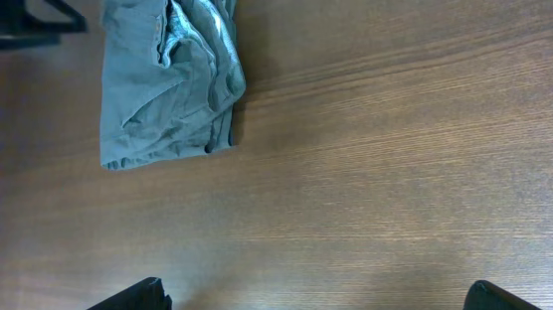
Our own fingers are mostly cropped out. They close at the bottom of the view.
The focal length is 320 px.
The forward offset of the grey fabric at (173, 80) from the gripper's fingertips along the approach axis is 39.5 cm.
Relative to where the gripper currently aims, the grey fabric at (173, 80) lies 20.3 cm to the left and 0.8 cm up.
